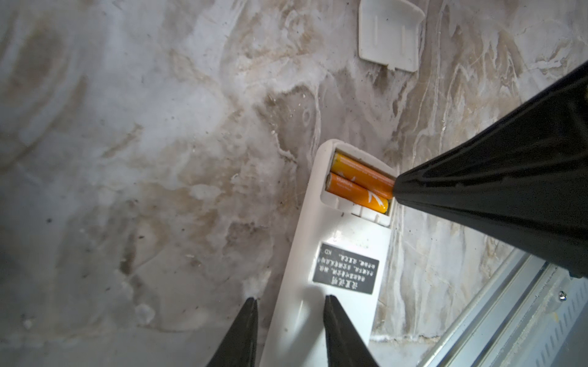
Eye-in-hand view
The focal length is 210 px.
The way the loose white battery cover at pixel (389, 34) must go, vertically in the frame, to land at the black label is down.
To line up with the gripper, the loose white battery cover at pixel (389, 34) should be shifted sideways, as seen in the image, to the left.
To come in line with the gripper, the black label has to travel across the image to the left.
